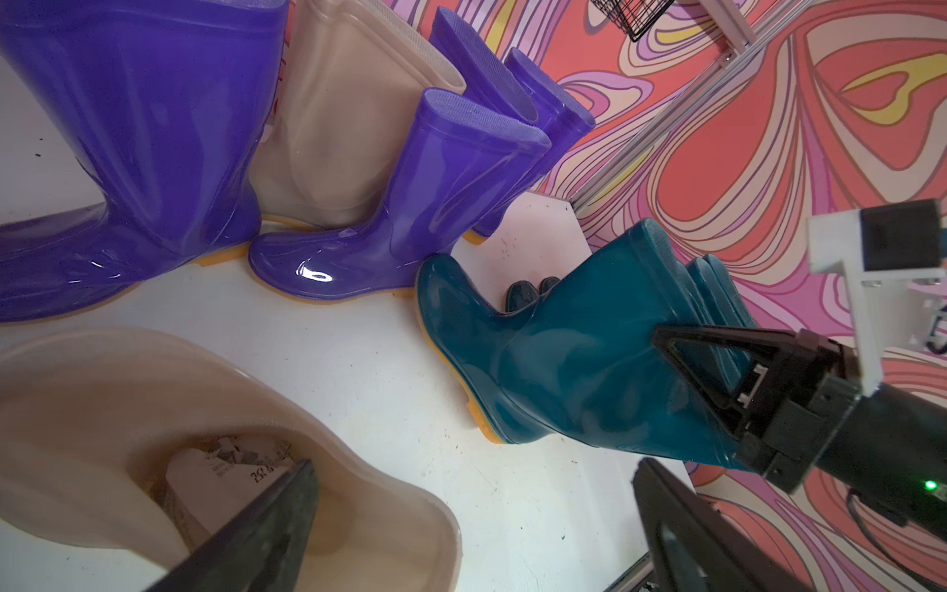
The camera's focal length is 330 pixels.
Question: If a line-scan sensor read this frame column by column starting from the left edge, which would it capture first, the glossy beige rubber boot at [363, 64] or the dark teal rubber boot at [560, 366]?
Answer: the glossy beige rubber boot

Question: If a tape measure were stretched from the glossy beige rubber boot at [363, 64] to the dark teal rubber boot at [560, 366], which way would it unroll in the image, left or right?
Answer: right

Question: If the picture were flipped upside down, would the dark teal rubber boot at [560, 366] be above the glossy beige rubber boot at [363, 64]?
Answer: yes

